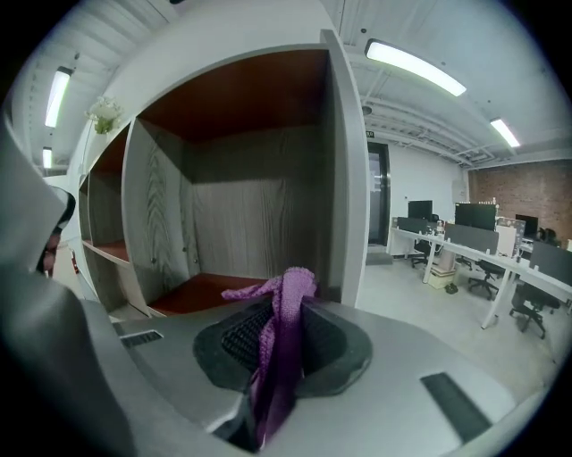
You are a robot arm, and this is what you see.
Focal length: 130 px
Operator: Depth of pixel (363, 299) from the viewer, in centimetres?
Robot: Roughly 158.6 cm from the viewpoint.
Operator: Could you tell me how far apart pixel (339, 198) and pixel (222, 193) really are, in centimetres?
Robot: 20.2 cm
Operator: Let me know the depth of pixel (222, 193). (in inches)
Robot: 8.8 in, roughly.
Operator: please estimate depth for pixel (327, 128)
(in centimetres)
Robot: That's 11.8 cm.
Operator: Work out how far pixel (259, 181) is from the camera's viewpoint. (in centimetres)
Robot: I'd say 21.3 cm.
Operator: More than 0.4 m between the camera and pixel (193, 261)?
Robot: no
